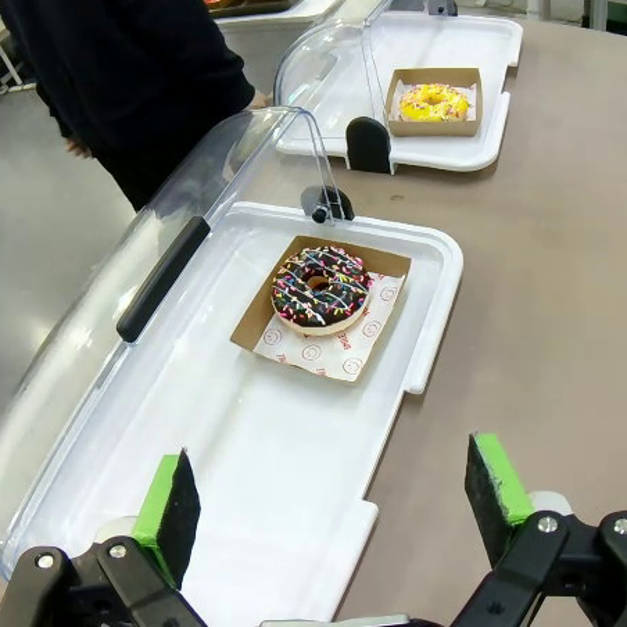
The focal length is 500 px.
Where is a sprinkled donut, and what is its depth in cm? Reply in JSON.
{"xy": [321, 286], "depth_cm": 46.9}
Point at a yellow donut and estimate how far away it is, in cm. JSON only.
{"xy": [427, 103], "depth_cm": 63.9}
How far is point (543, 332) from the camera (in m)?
0.440
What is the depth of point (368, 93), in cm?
71.2
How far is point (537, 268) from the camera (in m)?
0.483
